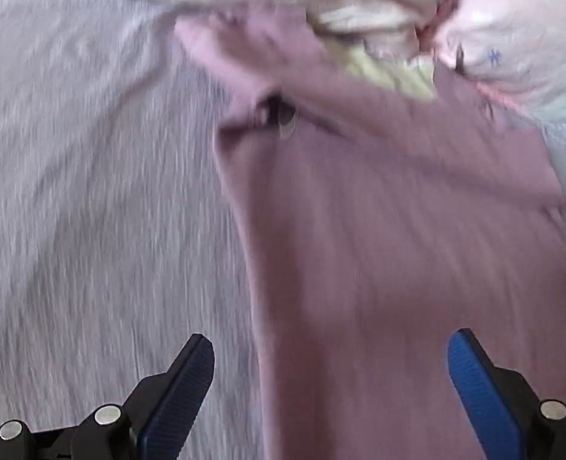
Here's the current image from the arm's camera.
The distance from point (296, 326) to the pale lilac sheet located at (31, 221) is 5.8 in.
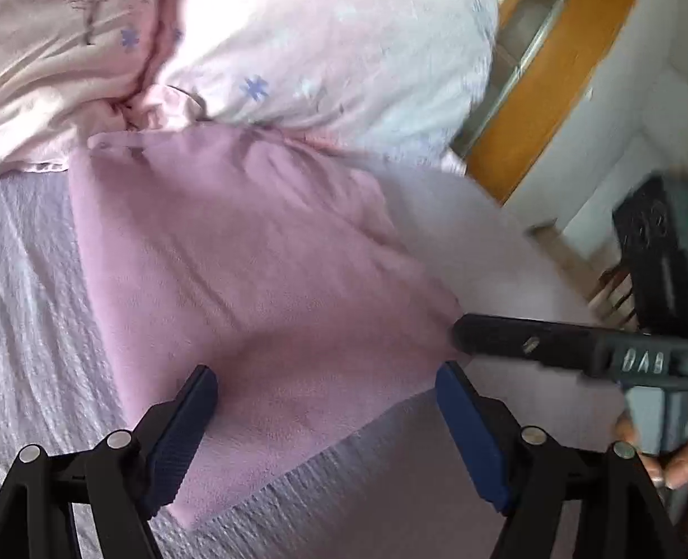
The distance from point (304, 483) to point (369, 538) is 1.8 in.
